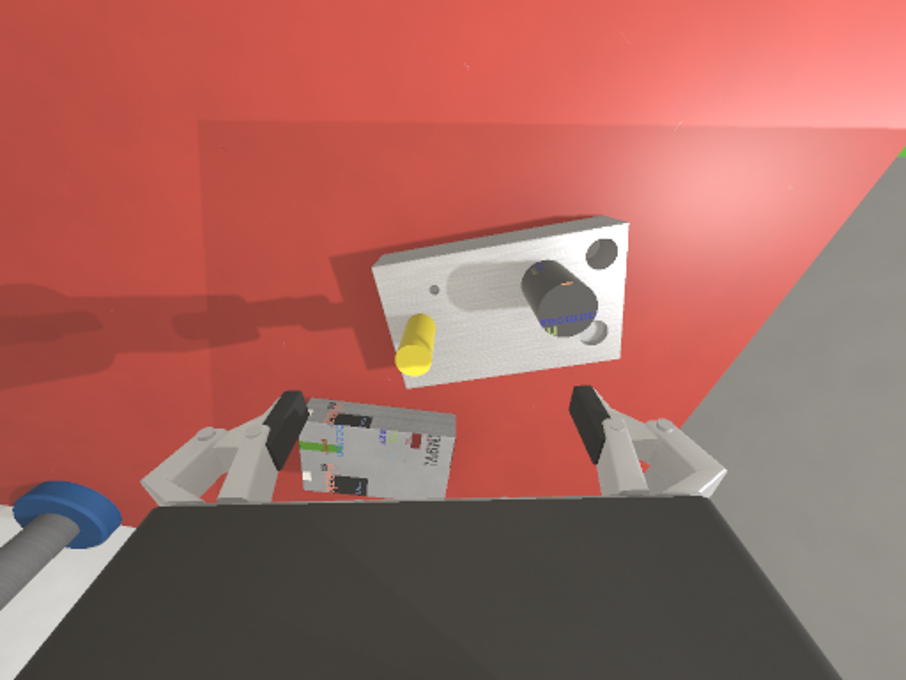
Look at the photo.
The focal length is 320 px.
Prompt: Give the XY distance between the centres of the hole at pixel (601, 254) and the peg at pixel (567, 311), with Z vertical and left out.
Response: About 1.5 in.

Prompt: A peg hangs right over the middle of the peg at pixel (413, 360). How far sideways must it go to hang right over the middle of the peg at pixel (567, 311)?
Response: About 3.4 in.

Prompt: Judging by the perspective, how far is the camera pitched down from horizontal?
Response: About 63 degrees.

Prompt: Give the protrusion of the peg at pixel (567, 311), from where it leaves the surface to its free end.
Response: About 1.8 in.

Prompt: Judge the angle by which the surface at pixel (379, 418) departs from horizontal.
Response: About 90 degrees.

